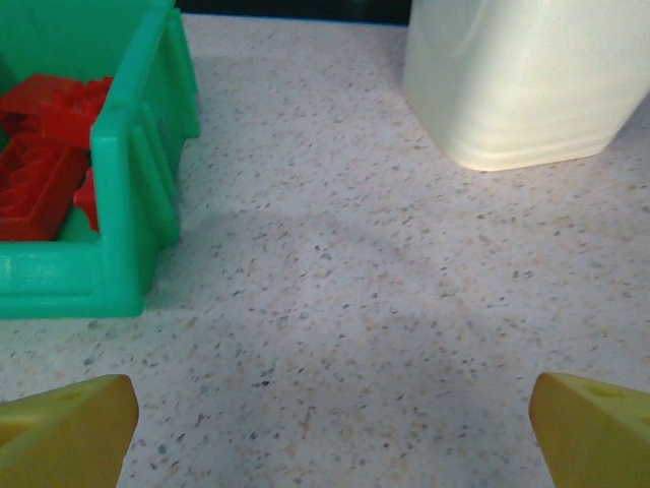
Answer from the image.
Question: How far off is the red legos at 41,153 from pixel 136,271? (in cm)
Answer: Around 11.2 centimeters, point to point.

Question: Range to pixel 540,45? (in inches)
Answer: Maybe 7.2 inches.

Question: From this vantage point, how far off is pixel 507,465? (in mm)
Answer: That's 143 millimeters.

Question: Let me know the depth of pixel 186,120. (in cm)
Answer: It's roughly 24.6 centimeters from the lens.

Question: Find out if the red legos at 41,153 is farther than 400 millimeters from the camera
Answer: nope

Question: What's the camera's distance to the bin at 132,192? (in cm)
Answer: About 14.7 centimeters from the camera.

